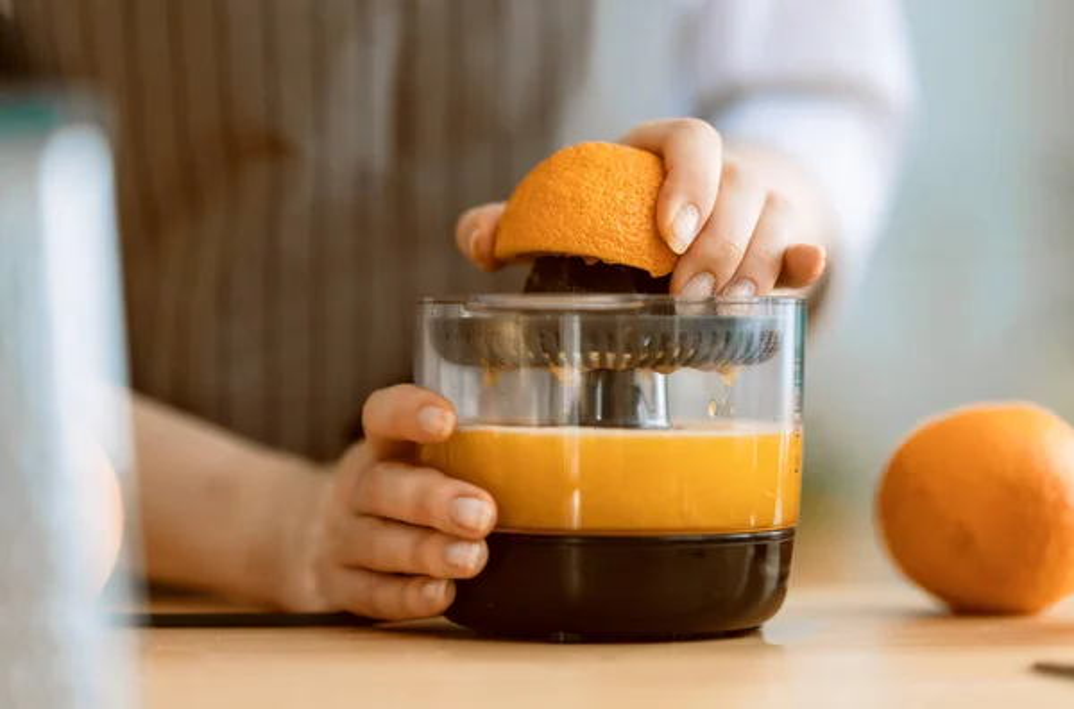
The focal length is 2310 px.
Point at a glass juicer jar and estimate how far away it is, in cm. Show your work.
Position in the image: (623, 459)
Endpoints: (419, 323), (788, 570)
Span in the image = sqrt((788 - 419)**2 + (570 - 323)**2) = 444 px
Physical span ~ 16.0 cm
Depth = focal length * physical span / span in the image = 2310 * 16.0 / 444 = 83.2 cm
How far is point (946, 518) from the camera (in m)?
0.905
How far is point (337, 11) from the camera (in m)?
1.231
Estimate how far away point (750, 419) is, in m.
0.863
